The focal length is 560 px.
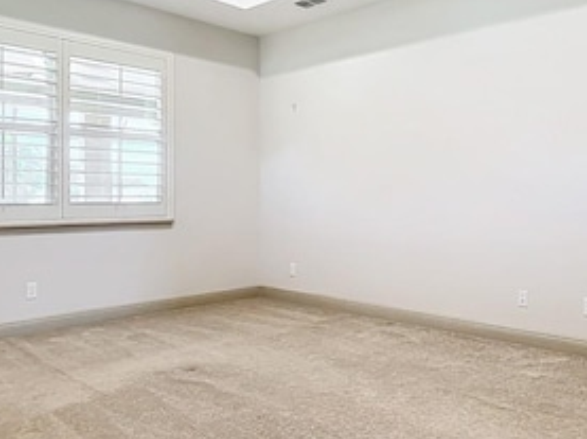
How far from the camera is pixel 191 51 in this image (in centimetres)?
578

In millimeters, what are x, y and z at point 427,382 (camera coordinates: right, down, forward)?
(810, 961, 3225)

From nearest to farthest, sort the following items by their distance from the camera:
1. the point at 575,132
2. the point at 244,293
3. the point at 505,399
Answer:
the point at 505,399
the point at 575,132
the point at 244,293

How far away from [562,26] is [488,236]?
163 centimetres

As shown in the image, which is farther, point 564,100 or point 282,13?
point 282,13

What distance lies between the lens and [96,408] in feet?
10.2

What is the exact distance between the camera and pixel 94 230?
5256mm

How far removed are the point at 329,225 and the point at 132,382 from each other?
101 inches

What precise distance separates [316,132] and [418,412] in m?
3.42

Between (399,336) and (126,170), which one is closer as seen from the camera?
(399,336)

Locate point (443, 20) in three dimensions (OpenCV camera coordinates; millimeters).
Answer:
(1265, -1653, 4399)

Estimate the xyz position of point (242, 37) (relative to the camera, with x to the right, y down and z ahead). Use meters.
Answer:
(-0.49, -1.98, 6.14)

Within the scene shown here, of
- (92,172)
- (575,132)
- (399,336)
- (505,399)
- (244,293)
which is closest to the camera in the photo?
(505,399)

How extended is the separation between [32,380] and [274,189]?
3105 millimetres

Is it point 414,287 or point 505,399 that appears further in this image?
point 414,287

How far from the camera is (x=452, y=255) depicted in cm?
439

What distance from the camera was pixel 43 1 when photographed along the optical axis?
4.93 metres

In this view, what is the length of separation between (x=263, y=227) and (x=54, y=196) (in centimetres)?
209

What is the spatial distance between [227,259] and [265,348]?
2.10 meters

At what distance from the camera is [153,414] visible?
2.98 metres

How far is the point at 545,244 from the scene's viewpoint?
3748 mm

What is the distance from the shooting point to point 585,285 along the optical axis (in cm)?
352

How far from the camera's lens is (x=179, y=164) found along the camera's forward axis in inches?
226
